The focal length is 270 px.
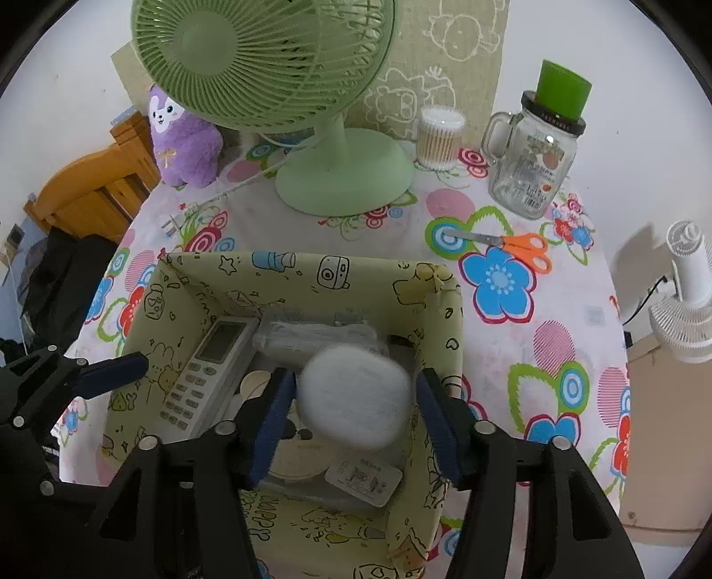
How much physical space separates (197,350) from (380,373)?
6.29 inches

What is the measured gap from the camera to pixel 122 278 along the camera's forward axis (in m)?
0.282

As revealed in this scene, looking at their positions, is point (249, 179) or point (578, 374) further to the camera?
point (249, 179)

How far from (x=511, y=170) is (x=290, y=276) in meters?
0.255

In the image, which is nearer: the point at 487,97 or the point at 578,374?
the point at 578,374

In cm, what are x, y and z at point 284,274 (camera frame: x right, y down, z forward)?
(-3.8, -1.7, 14.8)

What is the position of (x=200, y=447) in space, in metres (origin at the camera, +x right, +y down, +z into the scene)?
(-0.045, 0.042, 0.063)

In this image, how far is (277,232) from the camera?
281mm

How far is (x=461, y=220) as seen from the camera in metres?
0.271

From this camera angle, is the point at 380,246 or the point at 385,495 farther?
the point at 380,246

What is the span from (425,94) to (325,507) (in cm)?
45.3

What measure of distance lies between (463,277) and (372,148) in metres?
0.195

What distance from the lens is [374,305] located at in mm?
158

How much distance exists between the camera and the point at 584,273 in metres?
0.232

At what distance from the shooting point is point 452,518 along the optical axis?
0.152 metres

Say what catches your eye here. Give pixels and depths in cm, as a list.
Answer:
- box (285,272): 14.6 cm

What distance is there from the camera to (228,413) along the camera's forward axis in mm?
167

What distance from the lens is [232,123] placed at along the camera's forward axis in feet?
0.555
